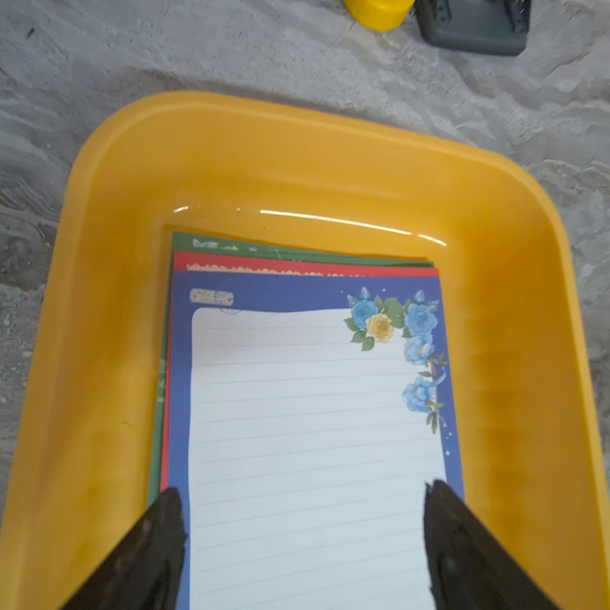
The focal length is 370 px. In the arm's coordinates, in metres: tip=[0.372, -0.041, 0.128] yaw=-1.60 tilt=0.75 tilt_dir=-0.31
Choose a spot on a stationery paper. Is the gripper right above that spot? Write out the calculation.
Stationery paper: at (312, 409)
Where the gripper would land: (255, 441)
Gap right in the picture ≈ 0.032 m
Gap up in the picture ≈ 0.015 m
Picture right, in the arm's axes = (cos(yaw), sin(yaw)) = (cos(-1.60), sin(-1.60)) = (-0.029, -1.000)
Picture up, in the arm's axes = (-sin(yaw), cos(yaw)) = (1.000, -0.029)
Move = gap right * picture right + gap up * picture up = 0.032 * (-0.029, -1.000) + 0.015 * (1.000, -0.029) = (0.014, -0.032) m
Target = tip + move = (0.372, -0.041) + (0.014, -0.032) = (0.386, -0.073) m
Length of the move = sqrt(0.014^2 + (-0.032)^2) = 0.035 m
Lined up (within 0.02 m)? 0.035 >= 0.02, so no
